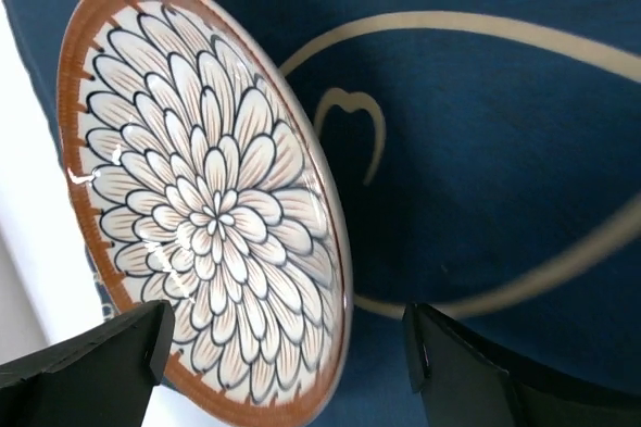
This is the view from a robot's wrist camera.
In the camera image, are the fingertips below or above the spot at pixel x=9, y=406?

The fingertips appear above the spot at pixel x=9, y=406 in the camera image.

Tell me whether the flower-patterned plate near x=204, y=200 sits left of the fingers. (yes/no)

yes

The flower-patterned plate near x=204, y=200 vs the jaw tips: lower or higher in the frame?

The flower-patterned plate near x=204, y=200 is higher in the frame.

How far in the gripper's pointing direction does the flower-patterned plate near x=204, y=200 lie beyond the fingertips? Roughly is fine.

Something like 3 inches.

